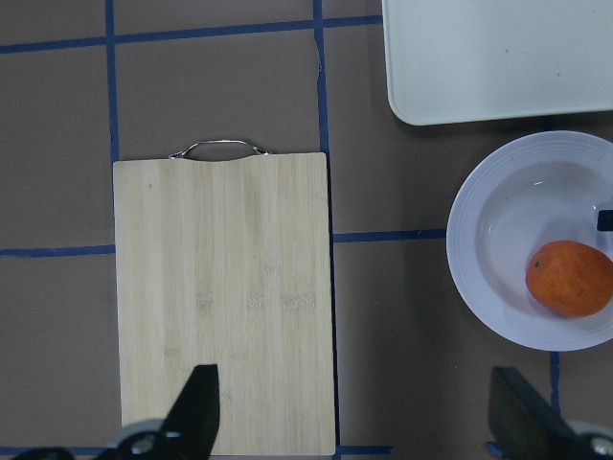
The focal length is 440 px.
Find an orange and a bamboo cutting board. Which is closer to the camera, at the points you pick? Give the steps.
Orange: pixel (572, 279), depth ~ 44.1 cm
Bamboo cutting board: pixel (219, 297), depth ~ 50.4 cm
Comparison: 44.1 < 50.4
Closer: orange
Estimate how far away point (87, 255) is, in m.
0.520
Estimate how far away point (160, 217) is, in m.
0.509
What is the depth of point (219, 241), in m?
0.504
